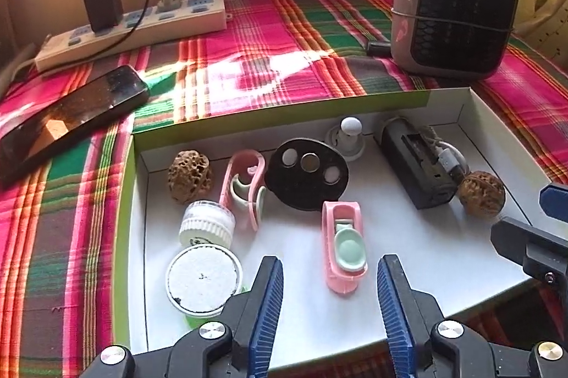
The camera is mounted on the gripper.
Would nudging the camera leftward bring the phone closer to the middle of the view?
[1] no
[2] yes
2
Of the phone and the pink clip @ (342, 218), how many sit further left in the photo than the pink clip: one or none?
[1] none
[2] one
2
